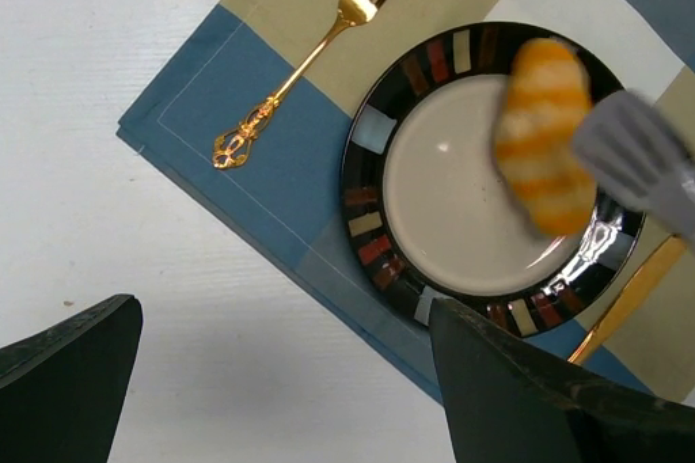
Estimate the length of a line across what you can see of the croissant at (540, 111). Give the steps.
True size ≈ 13.6 cm
Edges: (536, 38), (548, 236)
Size in pixels = √((548 − 536)² + (236 − 38)²) = 198 px
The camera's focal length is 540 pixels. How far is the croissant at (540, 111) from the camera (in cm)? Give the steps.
Depth = focal length × true size ÷ size in pixels = 540 × 13.6 ÷ 198 = 37.1 cm
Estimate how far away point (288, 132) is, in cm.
38.1
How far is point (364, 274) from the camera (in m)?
0.394
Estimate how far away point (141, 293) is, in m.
0.388
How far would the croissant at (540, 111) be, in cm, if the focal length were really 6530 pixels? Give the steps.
Depth = focal length × true size ÷ size in pixels = 6530 × 13.6 ÷ 198 = 448.5 cm
